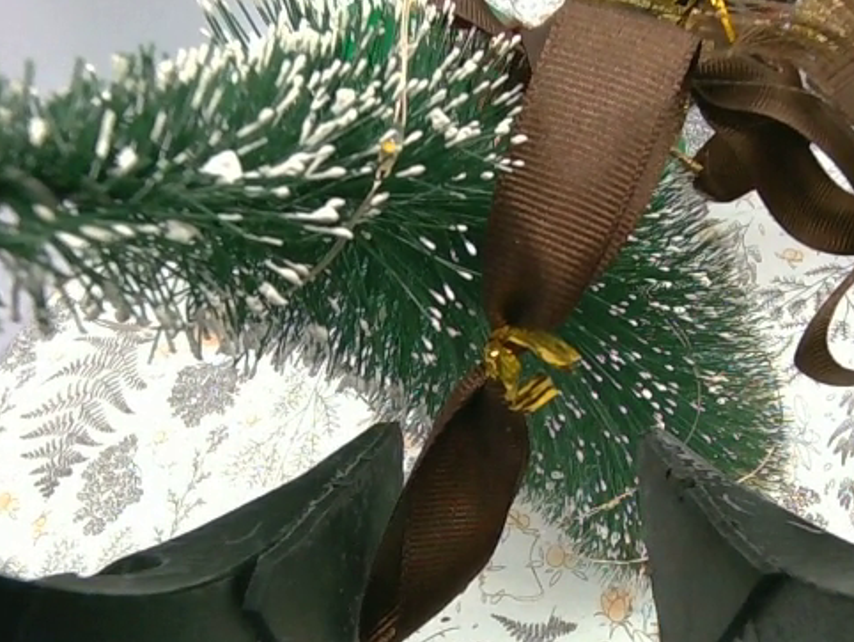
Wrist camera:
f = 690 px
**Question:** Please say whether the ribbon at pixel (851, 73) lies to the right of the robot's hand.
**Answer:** Yes

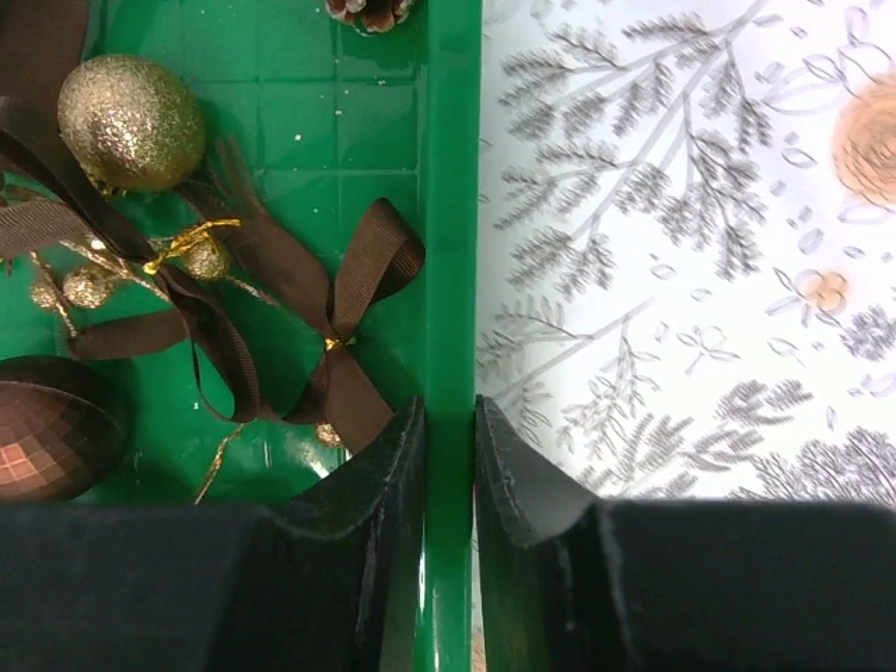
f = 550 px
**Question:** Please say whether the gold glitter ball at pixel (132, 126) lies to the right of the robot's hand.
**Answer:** No

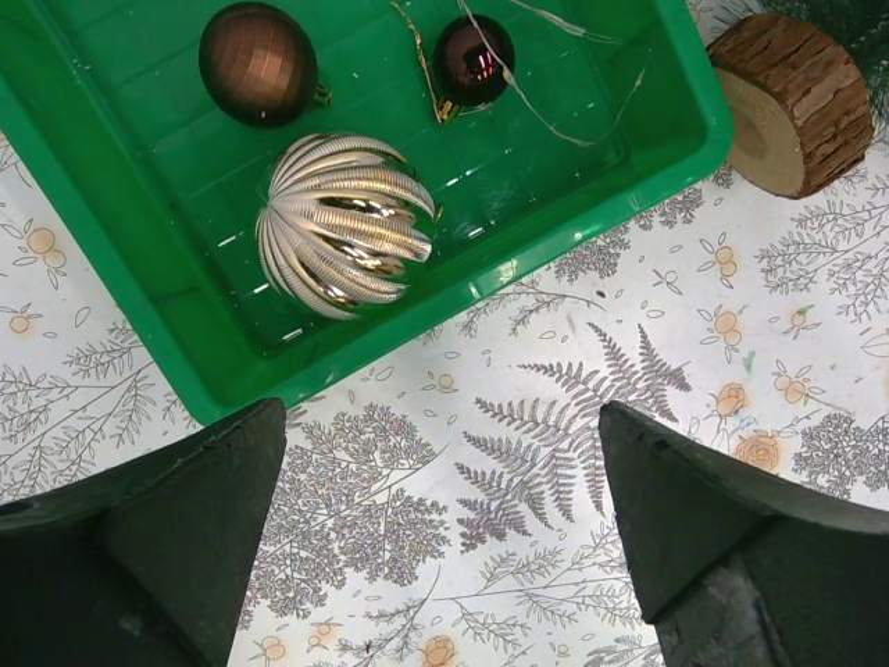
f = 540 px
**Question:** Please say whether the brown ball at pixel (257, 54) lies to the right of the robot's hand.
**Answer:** No

